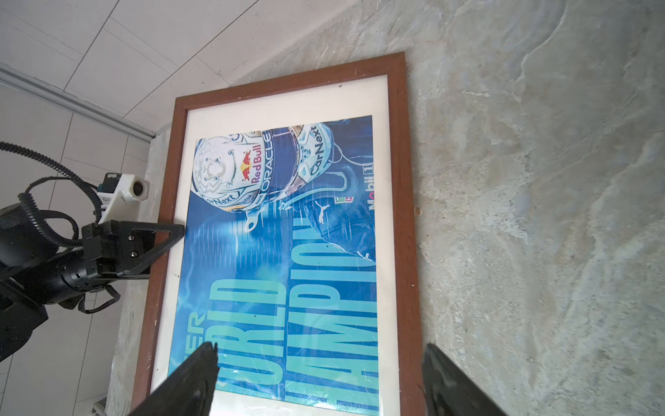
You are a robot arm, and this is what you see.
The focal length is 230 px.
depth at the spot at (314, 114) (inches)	13
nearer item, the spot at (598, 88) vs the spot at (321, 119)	spot at (598, 88)
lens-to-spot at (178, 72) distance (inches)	21
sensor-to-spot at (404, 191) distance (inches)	10
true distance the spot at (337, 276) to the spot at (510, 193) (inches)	7
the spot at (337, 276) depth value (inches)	11
